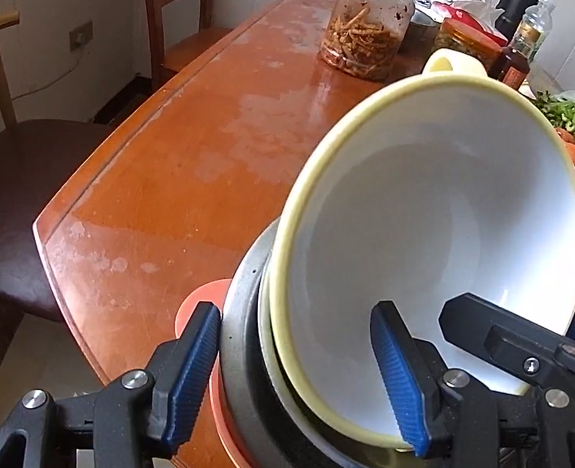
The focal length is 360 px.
[request] Need depth of pixel (448,28) from the camera.
[reply] Maybe 0.407 m.
[request] i need the depth for pixel (306,344)
[reply] About 0.102 m.
[request] distance camera pixel (457,115)
[reply] It's roughly 0.102 m from the lens.
[request] For this photo, is pixel (541,55) or pixel (557,223) closer to the camera?
[reply] Pixel (557,223) sits closer.
[request] What's the camera's distance to pixel (76,18)?
[reply] Roughly 0.819 m.
[request] How far off is pixel (495,267) from whoever took this picture?
[reply] 0.128 m or so.
